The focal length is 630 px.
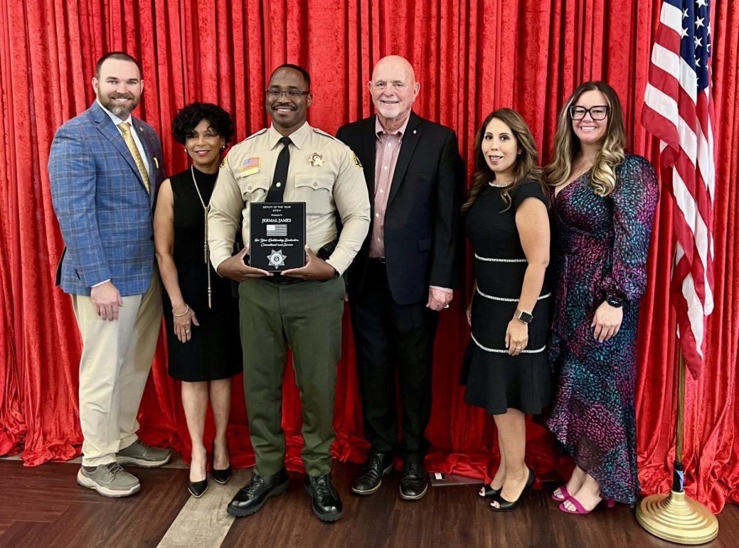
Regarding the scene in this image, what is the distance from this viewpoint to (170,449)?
302cm

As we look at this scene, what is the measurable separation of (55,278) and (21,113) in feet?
2.59

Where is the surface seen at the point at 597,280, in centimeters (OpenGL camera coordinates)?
(82, -2, -227)

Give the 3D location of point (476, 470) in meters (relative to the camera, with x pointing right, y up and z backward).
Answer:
(0.47, -0.87, -2.79)

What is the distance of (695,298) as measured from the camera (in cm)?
229

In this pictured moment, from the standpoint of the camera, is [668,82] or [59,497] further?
[59,497]

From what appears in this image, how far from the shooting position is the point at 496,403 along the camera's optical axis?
92.8 inches

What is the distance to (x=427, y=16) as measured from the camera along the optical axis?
109 inches

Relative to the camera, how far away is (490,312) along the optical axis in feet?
7.79

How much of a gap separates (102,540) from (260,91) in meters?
1.96

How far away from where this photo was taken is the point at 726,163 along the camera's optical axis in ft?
8.51

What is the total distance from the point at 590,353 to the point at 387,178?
1.02m

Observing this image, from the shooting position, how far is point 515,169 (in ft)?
7.66

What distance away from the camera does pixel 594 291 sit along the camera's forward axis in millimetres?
2279

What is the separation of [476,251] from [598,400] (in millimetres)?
715

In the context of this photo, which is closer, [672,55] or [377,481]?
[672,55]

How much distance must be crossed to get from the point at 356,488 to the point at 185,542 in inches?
27.5

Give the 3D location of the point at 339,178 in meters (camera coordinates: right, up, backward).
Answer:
(-0.11, 0.36, -2.35)

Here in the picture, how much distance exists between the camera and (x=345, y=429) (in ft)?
10.0

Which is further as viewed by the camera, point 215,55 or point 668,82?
point 215,55

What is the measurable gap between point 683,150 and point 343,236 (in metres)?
1.25
